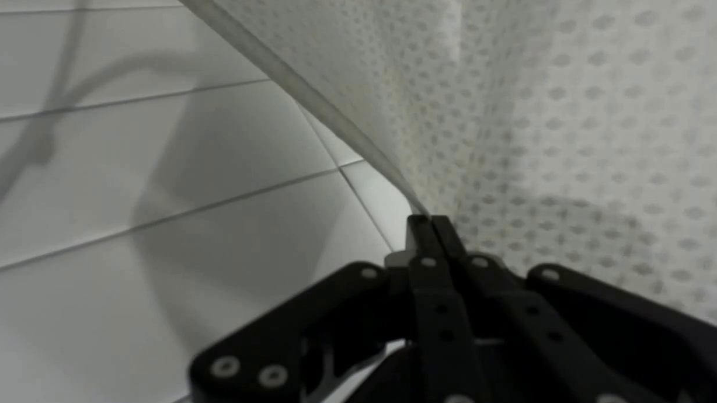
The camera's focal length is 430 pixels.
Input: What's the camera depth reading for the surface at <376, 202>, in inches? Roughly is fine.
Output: 10 in.
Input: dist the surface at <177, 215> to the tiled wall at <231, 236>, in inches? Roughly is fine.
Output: 1 in.
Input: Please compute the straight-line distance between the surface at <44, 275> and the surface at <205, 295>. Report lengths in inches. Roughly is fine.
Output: 2 in.
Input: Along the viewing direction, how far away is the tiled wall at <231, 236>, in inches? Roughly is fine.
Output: 8 in.
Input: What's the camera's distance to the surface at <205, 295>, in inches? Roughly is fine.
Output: 7 in.
